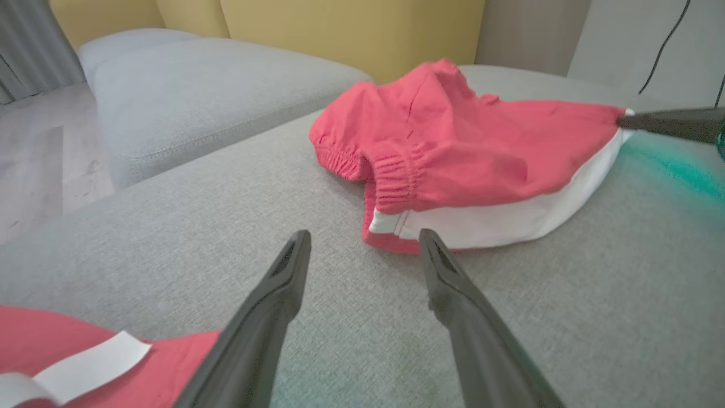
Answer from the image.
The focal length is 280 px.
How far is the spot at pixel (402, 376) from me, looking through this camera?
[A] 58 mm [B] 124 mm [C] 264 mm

[B]

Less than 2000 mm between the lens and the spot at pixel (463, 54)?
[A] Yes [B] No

[A]

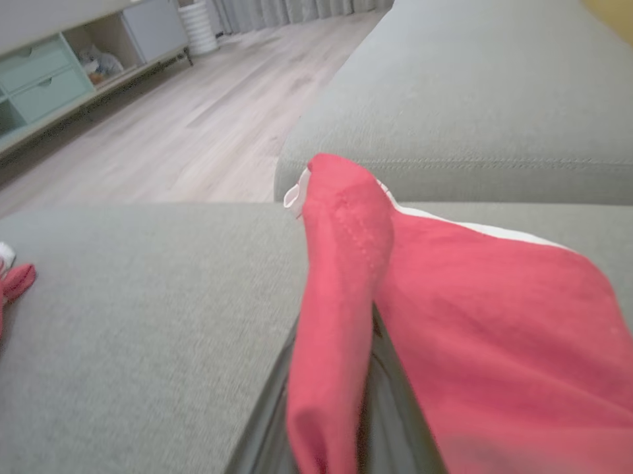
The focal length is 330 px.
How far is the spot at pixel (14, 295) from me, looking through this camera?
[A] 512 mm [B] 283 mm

[B]

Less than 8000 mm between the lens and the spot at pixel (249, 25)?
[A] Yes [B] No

[A]

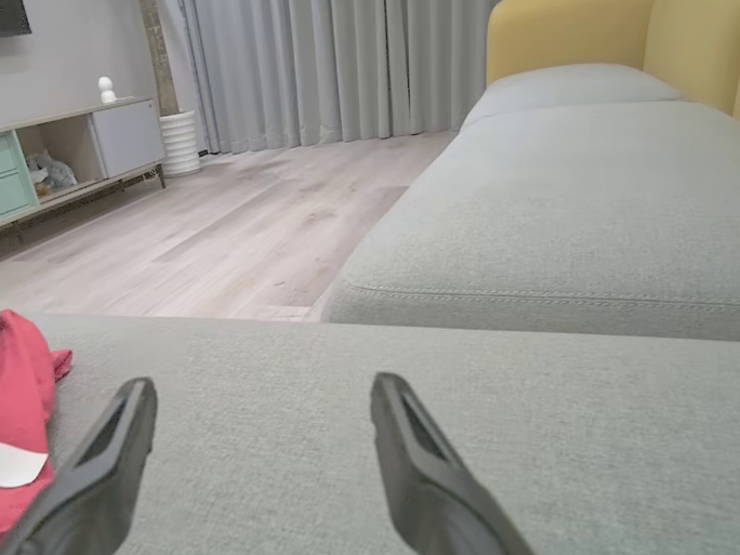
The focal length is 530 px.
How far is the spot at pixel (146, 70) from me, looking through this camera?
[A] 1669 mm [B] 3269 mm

[B]

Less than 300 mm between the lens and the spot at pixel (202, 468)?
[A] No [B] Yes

[B]

